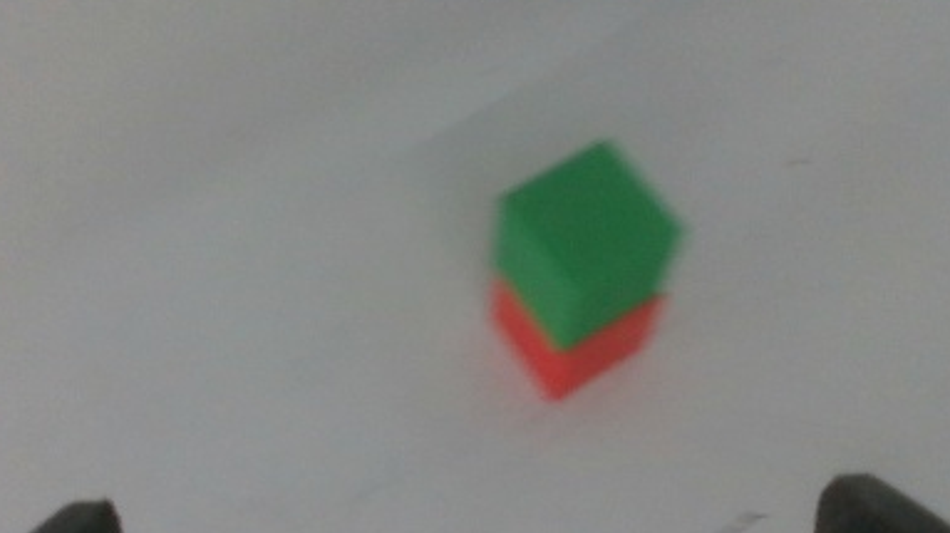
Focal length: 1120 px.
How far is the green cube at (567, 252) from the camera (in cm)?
43.9
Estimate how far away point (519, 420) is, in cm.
48.1
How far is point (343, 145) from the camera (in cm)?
55.7
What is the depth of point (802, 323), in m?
0.49
